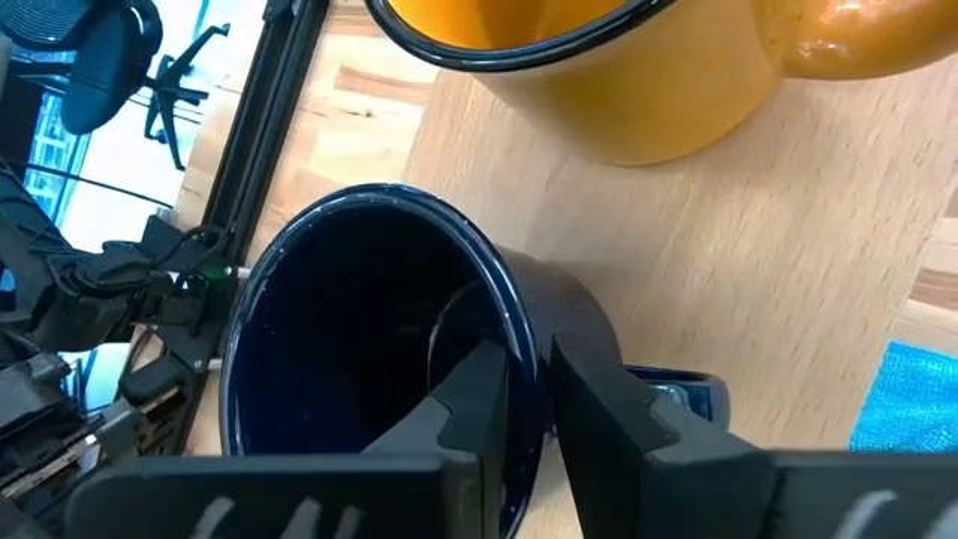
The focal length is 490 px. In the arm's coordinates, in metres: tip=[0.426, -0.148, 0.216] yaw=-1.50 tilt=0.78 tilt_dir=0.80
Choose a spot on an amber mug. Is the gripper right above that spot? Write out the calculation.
Amber mug: pixel (636, 75)
Where the gripper would land: (636, 356)
Gap right in the image ≈ 0.026 m
Gap up in the image ≈ 0.061 m
Image right, in the arm's axes = (cos(yaw), sin(yaw)) = (cos(-1.50), sin(-1.50)) = (0.071, -0.997)
Image up, in the arm's axes = (-sin(yaw), cos(yaw)) = (0.997, 0.071)
Move = gap right × image right + gap up × image up = 0.026 × (0.071, -0.997) + 0.061 × (0.997, 0.071) = (0.063, -0.022) m
Target = tip + move = (0.426, -0.148) + (0.063, -0.022) = (0.489, -0.170) m
Length of the move = √(0.063² + (-0.022)²) = 0.067 m
Lined up (within 0.02 m)? 0.067 ≥ 0.02, so no
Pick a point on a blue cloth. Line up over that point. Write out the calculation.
Blue cloth: pixel (909, 412)
Where the gripper would land: (636, 356)
Gap right in the image ≈ 0.089 m
Gap up in the image ≈ -0.025 m
Image right, in the arm's axes = (cos(yaw), sin(yaw)) = (cos(-1.50), sin(-1.50)) = (0.071, -0.997)
Image up, in the arm's axes = (-sin(yaw), cos(yaw)) = (0.997, 0.071)
Move = gap right × image right + gap up × image up = 0.089 × (0.071, -0.997) + (-0.025) × (0.997, 0.071) = (-0.019, -0.091) m
Target = tip + move = (0.426, -0.148) + (-0.019, -0.091) = (0.407, -0.239) m
Length of the move = √((-0.019)² + (-0.091)²) = 0.093 m
Lined up before the move (within 0.02 m)? 0.093 ≥ 0.02, so no
